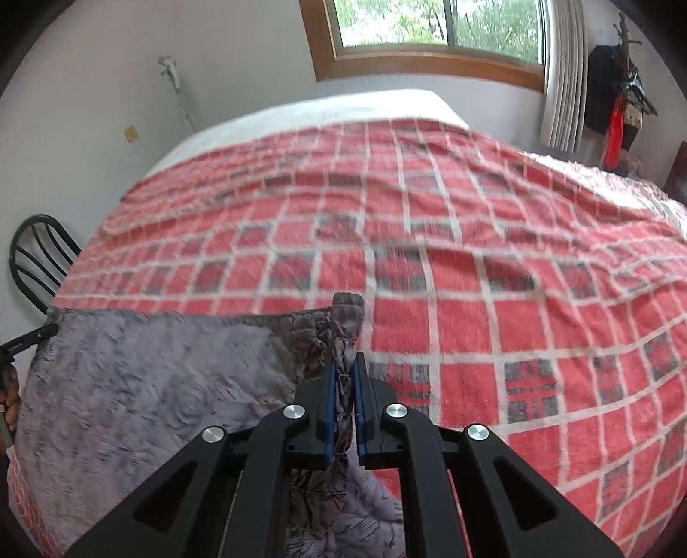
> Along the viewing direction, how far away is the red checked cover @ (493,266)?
7.7 inches
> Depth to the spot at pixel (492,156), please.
12.4 inches
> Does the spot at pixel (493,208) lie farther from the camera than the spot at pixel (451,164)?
No
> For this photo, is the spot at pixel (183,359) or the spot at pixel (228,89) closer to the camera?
The spot at pixel (183,359)
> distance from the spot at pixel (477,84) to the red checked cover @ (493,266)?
64.4 inches
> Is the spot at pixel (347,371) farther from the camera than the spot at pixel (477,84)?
No
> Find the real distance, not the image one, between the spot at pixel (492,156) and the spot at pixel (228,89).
65.1 inches
